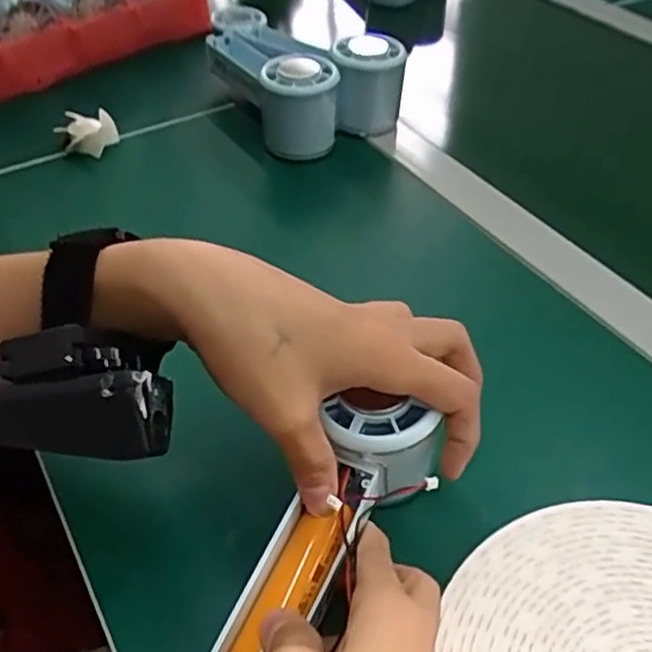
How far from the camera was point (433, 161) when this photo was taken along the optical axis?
0.534 metres

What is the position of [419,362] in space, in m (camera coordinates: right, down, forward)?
(0.036, 0.014, 0.259)

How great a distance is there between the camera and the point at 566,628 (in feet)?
0.819

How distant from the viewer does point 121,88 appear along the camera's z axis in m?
0.545

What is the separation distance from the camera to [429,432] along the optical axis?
0.266 metres

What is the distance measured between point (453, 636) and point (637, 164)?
2.116ft

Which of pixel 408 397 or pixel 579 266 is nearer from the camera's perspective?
pixel 408 397

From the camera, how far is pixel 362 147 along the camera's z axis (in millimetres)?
519

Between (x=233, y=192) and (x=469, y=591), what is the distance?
33.9 centimetres

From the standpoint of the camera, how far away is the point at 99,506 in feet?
1.023

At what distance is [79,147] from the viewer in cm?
50.8

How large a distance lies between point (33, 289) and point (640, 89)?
1.712ft

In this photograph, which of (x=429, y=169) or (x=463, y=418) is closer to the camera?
(x=463, y=418)

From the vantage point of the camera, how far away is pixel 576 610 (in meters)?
0.254

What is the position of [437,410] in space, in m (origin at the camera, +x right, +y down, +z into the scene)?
(0.044, 0.033, 0.263)

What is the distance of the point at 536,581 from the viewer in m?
0.262

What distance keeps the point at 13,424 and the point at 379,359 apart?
128 millimetres

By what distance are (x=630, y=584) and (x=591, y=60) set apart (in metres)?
0.415

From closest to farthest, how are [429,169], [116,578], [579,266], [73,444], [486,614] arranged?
[73,444], [486,614], [116,578], [579,266], [429,169]

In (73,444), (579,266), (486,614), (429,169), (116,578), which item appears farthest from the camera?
(429,169)

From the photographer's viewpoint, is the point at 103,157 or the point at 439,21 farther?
the point at 439,21

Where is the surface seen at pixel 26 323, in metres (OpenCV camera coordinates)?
(-0.108, -0.001, 0.244)

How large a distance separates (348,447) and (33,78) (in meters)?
0.474
